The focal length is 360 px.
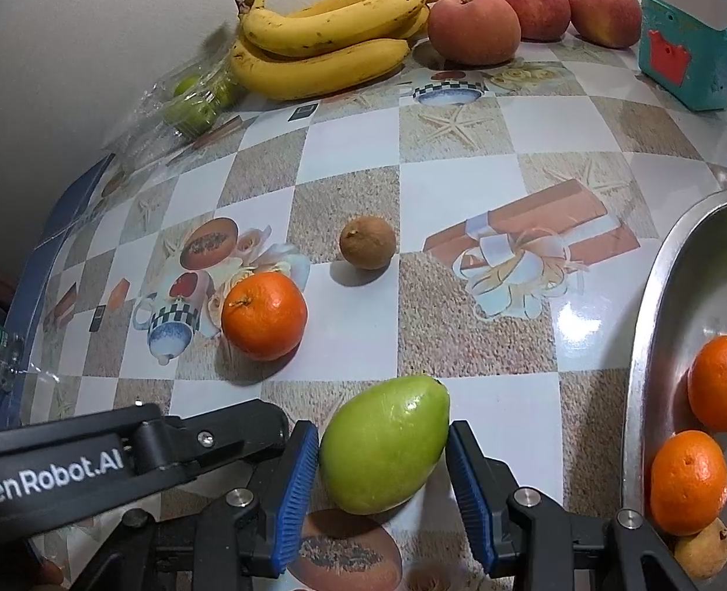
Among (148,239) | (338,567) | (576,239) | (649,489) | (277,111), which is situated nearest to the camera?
(649,489)

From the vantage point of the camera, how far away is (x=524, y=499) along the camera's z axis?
67mm

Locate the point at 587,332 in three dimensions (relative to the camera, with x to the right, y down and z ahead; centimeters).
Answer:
(9.1, 1.3, 12.5)

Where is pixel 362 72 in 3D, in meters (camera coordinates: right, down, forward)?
(-0.003, -0.177, 0.244)

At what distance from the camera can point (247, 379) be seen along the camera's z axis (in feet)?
0.552

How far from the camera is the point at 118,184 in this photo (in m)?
0.361

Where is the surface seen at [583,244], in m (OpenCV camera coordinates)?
(0.101, -0.026, 0.142)

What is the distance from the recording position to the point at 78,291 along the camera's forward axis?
283mm

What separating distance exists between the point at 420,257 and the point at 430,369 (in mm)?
54

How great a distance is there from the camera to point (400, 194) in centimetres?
18.8

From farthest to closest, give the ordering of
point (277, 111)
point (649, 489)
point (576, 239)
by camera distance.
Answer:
point (277, 111)
point (576, 239)
point (649, 489)

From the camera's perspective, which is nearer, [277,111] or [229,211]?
[229,211]

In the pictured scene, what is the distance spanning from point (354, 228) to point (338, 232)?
3.5cm

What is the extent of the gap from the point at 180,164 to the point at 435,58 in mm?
250

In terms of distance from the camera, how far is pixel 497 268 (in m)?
0.151

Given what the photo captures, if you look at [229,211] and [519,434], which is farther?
[229,211]

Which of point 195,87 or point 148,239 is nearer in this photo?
point 148,239

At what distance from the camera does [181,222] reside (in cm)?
25.1

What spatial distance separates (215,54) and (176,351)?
370 millimetres

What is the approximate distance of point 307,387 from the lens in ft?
0.511

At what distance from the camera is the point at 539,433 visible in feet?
0.379

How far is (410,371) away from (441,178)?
0.106 meters

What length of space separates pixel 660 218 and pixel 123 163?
574 millimetres
